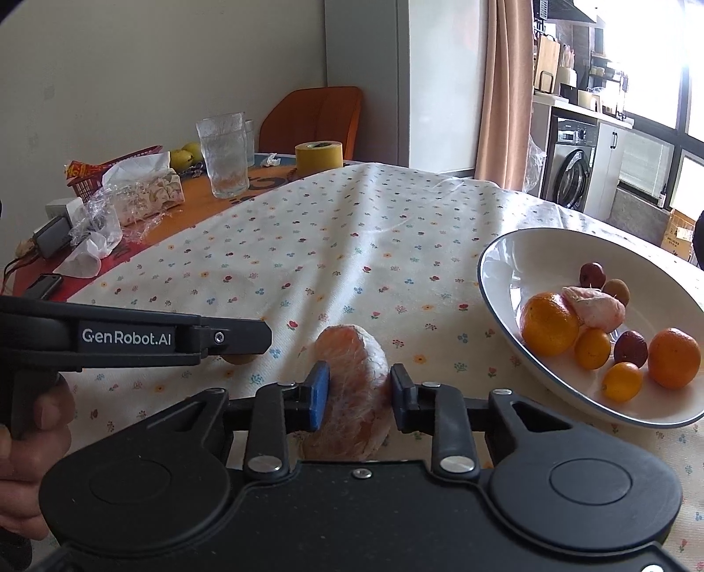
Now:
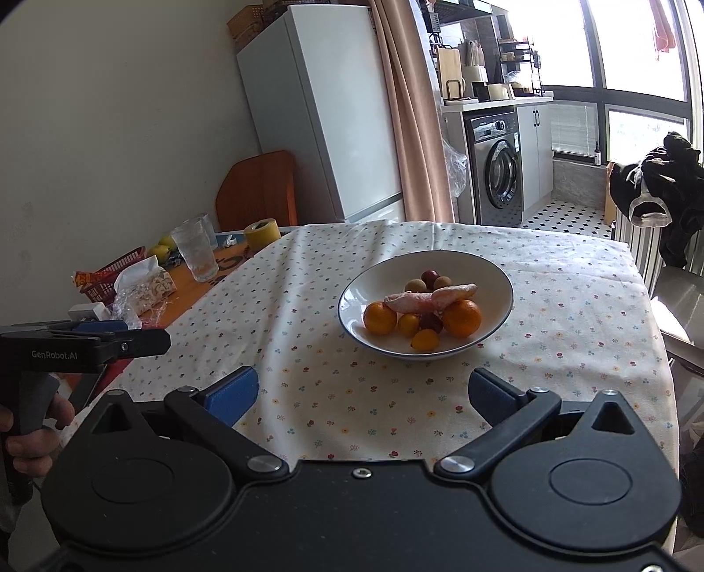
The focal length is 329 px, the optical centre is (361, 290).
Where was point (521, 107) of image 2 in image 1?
[604, 123]
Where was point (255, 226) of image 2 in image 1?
[312, 145]
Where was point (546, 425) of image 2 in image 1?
on the gripper
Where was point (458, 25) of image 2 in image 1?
[553, 25]
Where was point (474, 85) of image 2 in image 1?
[563, 86]
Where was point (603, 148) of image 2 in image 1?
[668, 193]
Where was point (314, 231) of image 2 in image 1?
[391, 171]
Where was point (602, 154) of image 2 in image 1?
[666, 198]
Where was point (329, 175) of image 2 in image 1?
[403, 124]
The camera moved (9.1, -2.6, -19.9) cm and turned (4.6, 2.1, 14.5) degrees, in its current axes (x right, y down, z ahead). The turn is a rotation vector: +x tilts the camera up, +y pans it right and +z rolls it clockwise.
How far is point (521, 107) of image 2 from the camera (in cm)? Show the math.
Match in image 1: (604, 123)
Lens distortion: too large to triangulate
Depth by eye ≈ 178.0 cm
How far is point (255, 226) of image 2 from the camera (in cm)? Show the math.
Match in image 1: (312, 145)
Lens distortion: too large to triangulate
Depth by eye ≈ 73.8 cm
